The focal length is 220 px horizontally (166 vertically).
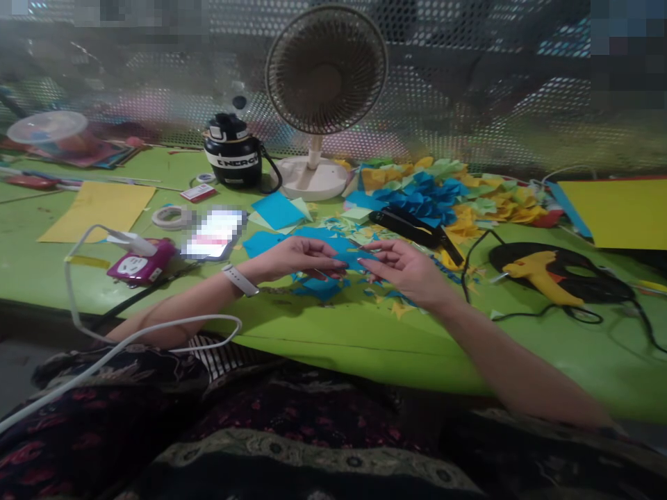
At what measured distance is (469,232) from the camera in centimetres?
49.8

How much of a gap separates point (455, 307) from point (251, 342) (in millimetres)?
261

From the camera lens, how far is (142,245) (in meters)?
0.274

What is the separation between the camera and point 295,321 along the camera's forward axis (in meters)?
0.308

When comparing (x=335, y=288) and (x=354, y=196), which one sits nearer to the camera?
(x=335, y=288)

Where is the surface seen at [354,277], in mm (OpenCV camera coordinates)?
(33, 62, 376)

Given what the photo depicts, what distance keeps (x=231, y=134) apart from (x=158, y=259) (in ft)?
1.058

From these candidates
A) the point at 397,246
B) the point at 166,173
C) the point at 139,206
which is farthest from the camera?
the point at 166,173

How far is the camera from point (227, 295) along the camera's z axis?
0.253m

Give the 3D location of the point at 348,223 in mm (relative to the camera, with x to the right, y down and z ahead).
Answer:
(28, -74, 470)

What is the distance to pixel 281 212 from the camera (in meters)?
0.448

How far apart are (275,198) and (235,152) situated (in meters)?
0.138

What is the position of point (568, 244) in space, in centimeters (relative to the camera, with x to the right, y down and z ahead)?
(46.8, -1.3, 53.0)

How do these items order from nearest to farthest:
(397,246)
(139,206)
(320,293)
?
(397,246) → (320,293) → (139,206)

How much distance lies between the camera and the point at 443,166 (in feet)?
1.851

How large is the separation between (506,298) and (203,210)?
1.966 ft

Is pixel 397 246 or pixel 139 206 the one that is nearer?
pixel 397 246

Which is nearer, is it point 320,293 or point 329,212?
point 320,293

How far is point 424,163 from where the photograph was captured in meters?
0.576

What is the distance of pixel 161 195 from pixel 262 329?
452 millimetres

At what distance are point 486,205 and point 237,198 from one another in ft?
1.779

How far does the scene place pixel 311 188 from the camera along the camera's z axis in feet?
1.585

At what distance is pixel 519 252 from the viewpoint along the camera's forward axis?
490 millimetres
